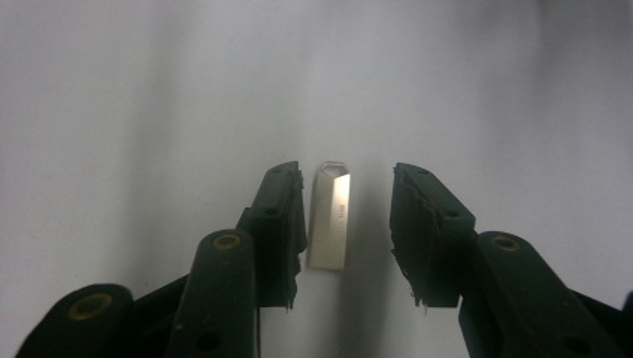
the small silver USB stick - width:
1.3 centimeters
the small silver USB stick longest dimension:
3.9 centimeters
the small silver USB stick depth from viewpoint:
11.8 centimeters
